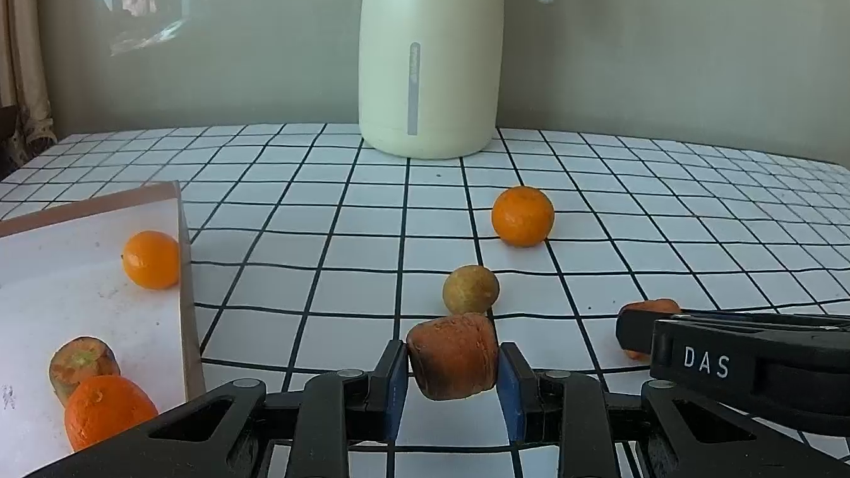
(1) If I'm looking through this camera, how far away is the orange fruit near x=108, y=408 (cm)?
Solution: It's 12.2cm away.
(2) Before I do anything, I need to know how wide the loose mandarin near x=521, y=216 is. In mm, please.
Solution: 40mm wide.
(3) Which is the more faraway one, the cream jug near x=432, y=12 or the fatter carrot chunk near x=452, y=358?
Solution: The cream jug sits farther back.
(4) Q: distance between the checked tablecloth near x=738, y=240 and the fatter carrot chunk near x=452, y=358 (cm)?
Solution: Approximately 29.2cm.
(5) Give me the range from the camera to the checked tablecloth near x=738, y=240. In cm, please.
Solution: Estimated at 32.2cm.
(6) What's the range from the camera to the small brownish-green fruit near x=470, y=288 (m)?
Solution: It's roughly 0.223m from the lens.
